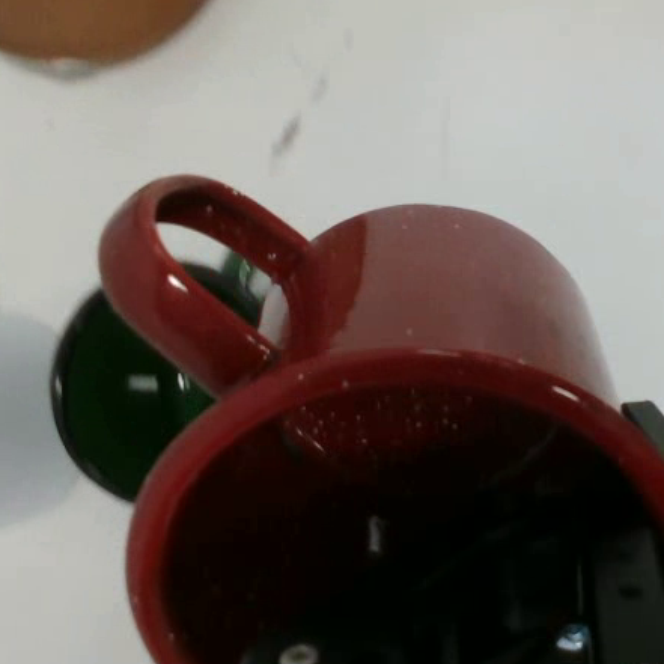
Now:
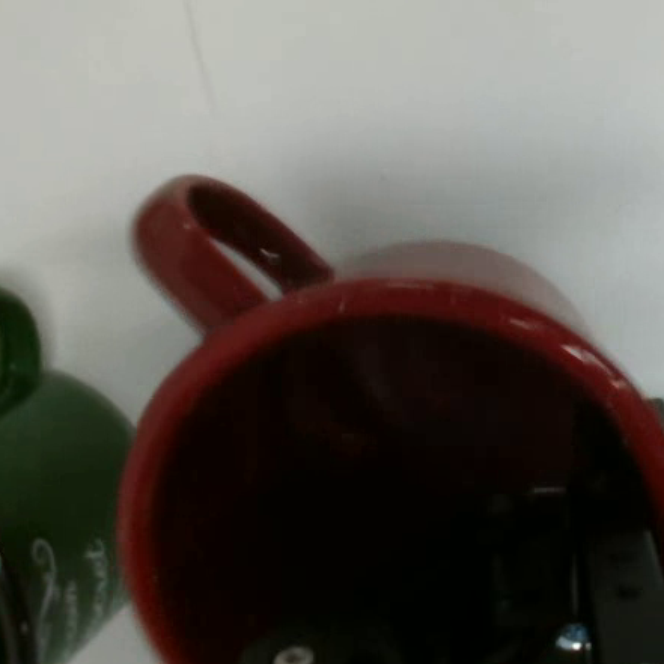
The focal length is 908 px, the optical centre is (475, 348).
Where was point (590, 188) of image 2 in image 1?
[649, 292]
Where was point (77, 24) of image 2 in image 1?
[380, 135]
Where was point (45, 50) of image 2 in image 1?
[357, 145]
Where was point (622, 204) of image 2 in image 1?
out of view
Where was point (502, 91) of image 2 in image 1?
[610, 225]
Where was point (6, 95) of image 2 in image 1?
[327, 164]
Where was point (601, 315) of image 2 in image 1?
[638, 369]
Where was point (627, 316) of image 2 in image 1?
[654, 374]
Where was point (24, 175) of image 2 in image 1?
[322, 209]
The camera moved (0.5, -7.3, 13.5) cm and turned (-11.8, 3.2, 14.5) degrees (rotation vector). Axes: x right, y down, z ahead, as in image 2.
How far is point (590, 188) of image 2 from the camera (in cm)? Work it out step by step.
Match in image 1: (649, 292)
Lens distortion: small
With the camera's turn undone = (649, 292) rotated by (11.8, -3.2, -14.5) degrees = (559, 65)
Shift in y = 65 − 188 = -123 px
Pixels from centre = 65 − 348 = -283 px
Depth = (focal length × move down − pixels from centre × move ahead) / shift = (908 × (-7.3) − (-283) × 13.5) / (-123) = (-6628.4 − (-3820.5)) / (-123) = -2807.9 / (-123) = 22.8 cm
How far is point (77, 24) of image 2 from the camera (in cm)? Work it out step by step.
Match in image 1: (380, 135)
Lens distortion: small
With the camera's turn undone = (380, 135) rotated by (11.8, -3.2, -14.5) degrees = (241, -36)
Shift in x = 241 − 77 = 164 px
Pixels from centre = 241 − 475 = -234 px
Depth = (focal length × move right − pixels from centre × move ahead) / shift = (908 × 0.5 − (-234) × 13.5) / 164 = (454 − (-3159)) / 164 = 3613 / 164 = 22.0 cm
